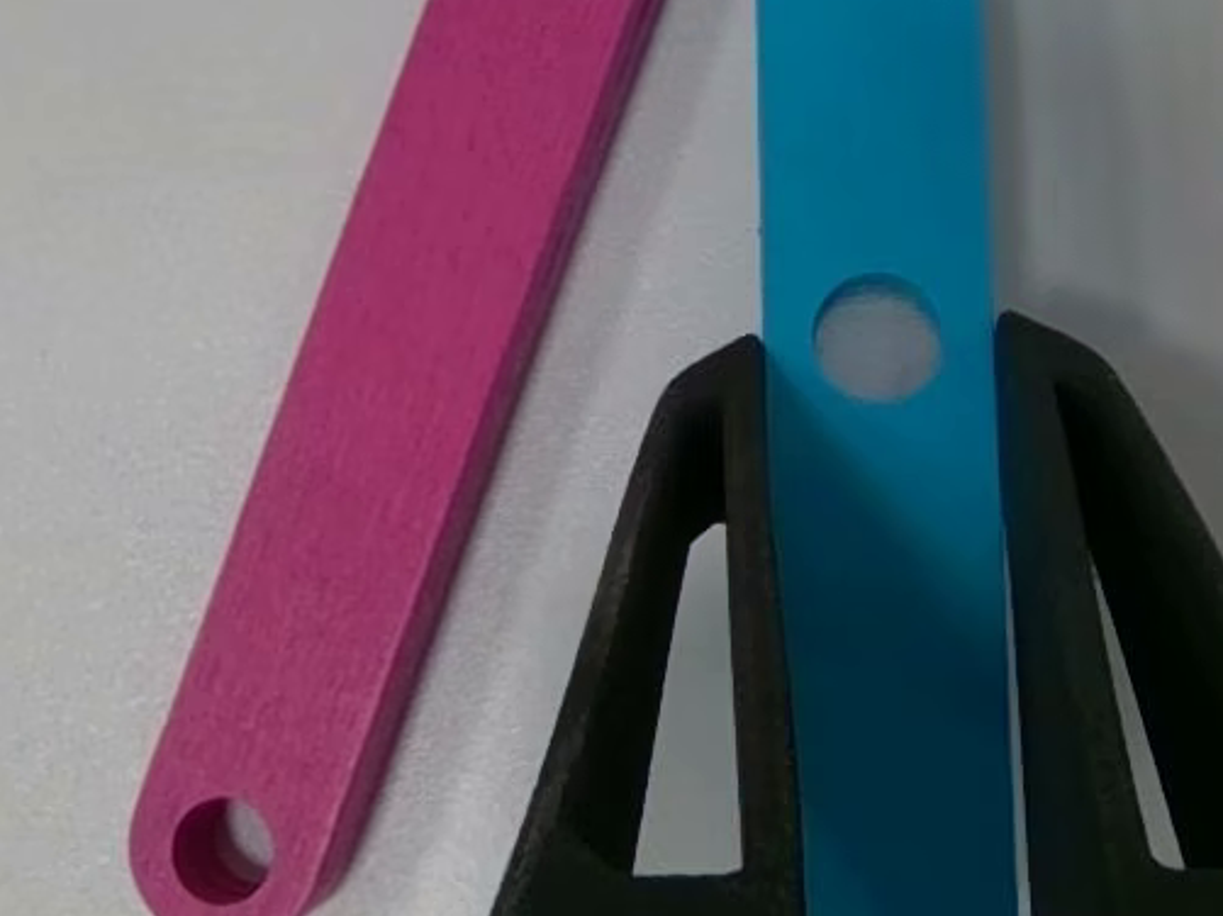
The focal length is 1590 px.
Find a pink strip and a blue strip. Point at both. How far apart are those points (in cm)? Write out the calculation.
Pink strip: at (451, 264), depth ~ 13.7 cm
Blue strip: at (875, 45), depth ~ 12.8 cm
Gap across the image ~ 4.0 cm
Depth gap = 13.7 - 12.8 = 0.9 cm
Distance = sqrt(gap across the image**2 + depth gap**2) = sqrt(4.0**2 + 0.9**2) = 4.1 cm
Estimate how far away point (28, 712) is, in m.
0.145
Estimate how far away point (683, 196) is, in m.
0.141
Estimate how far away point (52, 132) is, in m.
0.149
